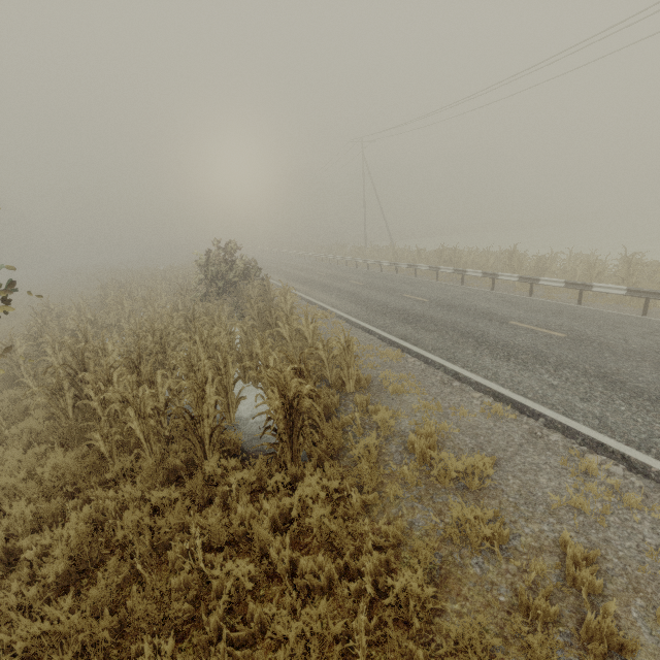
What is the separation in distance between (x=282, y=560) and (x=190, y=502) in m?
1.95

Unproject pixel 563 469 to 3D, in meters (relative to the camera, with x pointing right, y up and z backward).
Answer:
(3.54, -2.12, -5.00)

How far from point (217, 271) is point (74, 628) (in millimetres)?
13728

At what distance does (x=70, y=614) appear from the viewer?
352 cm

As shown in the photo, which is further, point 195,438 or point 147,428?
point 147,428

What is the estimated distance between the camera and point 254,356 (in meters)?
8.80

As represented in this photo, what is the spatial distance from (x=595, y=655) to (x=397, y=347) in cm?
767

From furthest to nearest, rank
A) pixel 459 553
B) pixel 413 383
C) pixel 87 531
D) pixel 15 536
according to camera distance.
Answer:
pixel 413 383 > pixel 15 536 > pixel 87 531 > pixel 459 553

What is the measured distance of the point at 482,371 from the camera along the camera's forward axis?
7875mm

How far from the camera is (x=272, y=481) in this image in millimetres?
5074

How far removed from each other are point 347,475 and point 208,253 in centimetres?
1317

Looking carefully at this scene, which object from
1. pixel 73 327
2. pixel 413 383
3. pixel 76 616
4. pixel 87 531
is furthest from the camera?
pixel 73 327

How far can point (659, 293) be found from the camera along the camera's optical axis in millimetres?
10133

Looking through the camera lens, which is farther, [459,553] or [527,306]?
[527,306]

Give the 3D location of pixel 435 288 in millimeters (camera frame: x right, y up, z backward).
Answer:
(5425, 2144, -16938)

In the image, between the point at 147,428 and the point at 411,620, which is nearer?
the point at 411,620

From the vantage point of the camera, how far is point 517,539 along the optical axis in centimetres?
402

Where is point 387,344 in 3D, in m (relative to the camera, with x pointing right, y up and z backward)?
(1.83, -0.48, -10.52)

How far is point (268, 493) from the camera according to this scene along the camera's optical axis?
17.5 ft

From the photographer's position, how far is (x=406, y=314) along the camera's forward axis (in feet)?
42.2

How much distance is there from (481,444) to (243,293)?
489 inches

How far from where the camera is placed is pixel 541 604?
3127 mm
